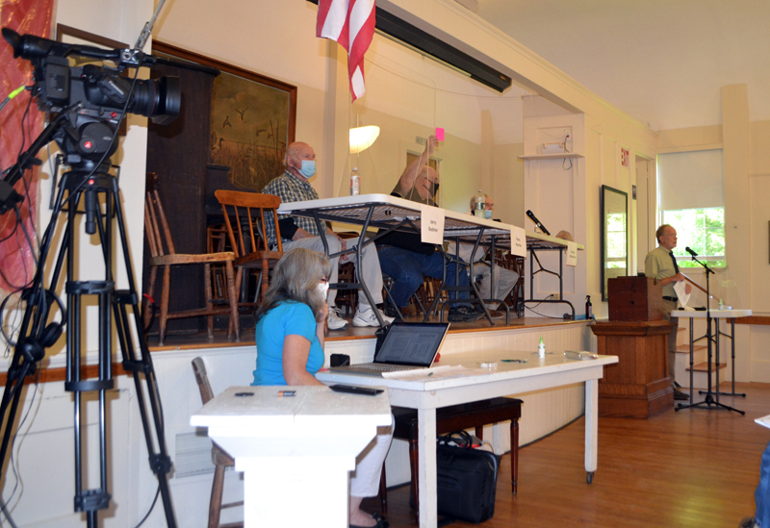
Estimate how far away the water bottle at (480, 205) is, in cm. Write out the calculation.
Edge pixels: (479, 189), (480, 217)
Real size parallel to the image plane ≈ 20.6 cm
Size in the image = √((480 − 479)² + (217 − 189)²) = 28 px
Focal length ≈ 610 px
Distance from the camera = focal length × real size ÷ size in the image = 610 × 20.6 ÷ 28 = 448.8 cm
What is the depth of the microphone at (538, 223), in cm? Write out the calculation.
Edge pixels: (527, 209), (548, 235)
Real size parallel to the image plane ≈ 32.8 cm
Size in the image = √((548 − 527)² + (235 − 209)²) = 33 px
Distance from the camera = focal length × real size ÷ size in the image = 610 × 32.8 ÷ 33 = 606.3 cm
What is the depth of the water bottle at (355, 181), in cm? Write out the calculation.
Edge pixels: (355, 167), (355, 195)
Real size parallel to the image plane ≈ 16.3 cm
Size in the image = 195 − 167 = 28 px
Distance from the camera = focal length × real size ÷ size in the image = 610 × 16.3 ÷ 28 = 355.1 cm
